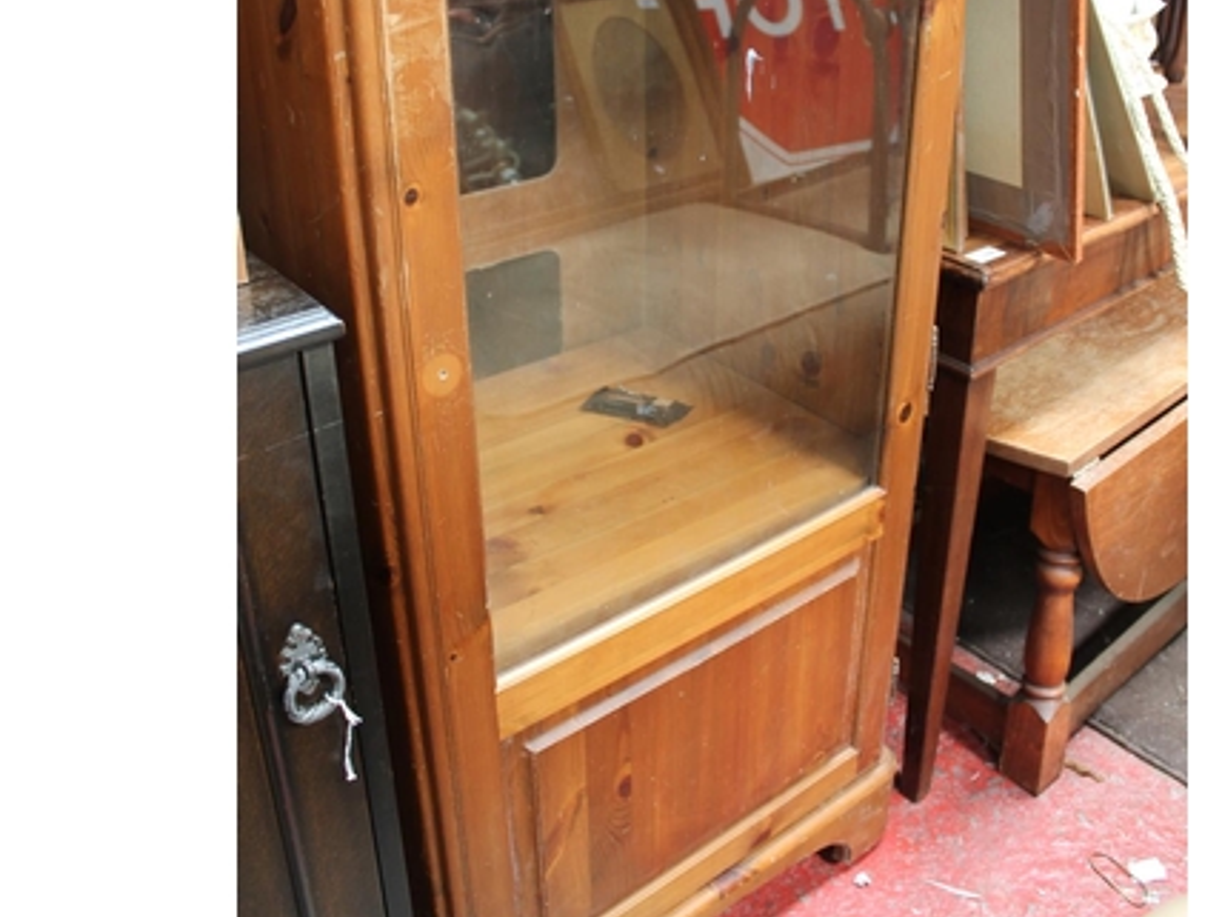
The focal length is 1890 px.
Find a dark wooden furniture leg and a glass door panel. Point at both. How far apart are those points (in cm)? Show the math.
Dark wooden furniture leg: pixel (943, 561), depth: about 203.3 cm
Glass door panel: pixel (672, 201), depth: about 193.8 cm
Difference in the image plane: about 47.9 cm
Depth difference = 203.3 - 193.8 = 9.5 cm
Straight-line distance = sqrt(difference in the image plane^2 + depth difference^2) = sqrt(47.9^2 + 9.5^2) = 48.8 cm
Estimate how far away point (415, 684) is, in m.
1.516
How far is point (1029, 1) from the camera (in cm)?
170.9
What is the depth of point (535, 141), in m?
1.797
